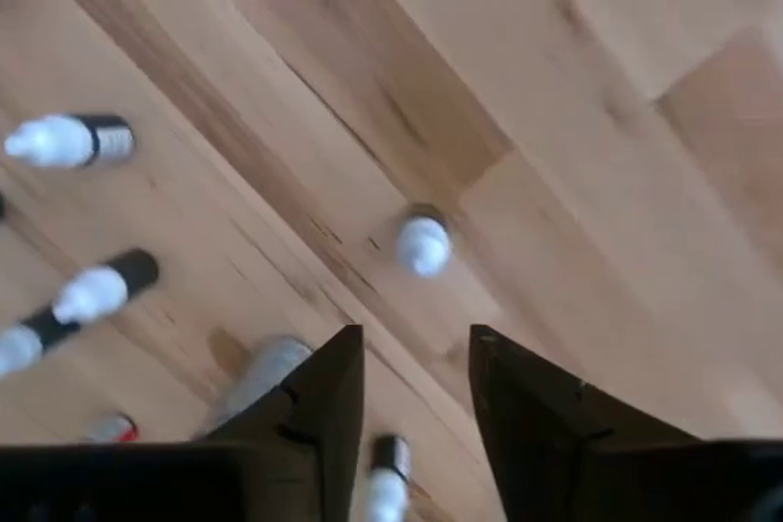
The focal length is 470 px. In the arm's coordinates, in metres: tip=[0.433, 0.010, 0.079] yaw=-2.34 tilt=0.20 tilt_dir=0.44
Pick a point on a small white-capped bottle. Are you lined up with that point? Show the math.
Small white-capped bottle: at (421, 242)
Going straight down, the gripper lands at: (434, 281)
Gap right in the image ≈ -0.005 m
Gap up in the image ≈ 0.012 m
Image right, in the arm's axes = (cos(yaw), sin(yaw)) = (cos(-2.34), sin(-2.34)) = (-0.696, -0.718)
Image up, in the arm's axes = (-sin(yaw), cos(yaw)) = (0.718, -0.696)
Move = gap right · image right + gap up · image up = -0.005 · (-0.696, -0.718) + 0.012 · (0.718, -0.696) = (0.012, -0.005) m
New position = tip + move = (0.433, 0.010) + (0.012, -0.005) = (0.445, 0.005) m
Length of the move = √(0.012² + (-0.005)²) = 0.013 m
Lined up (within 0.02 m)? 0.013 < 0.02, so yes
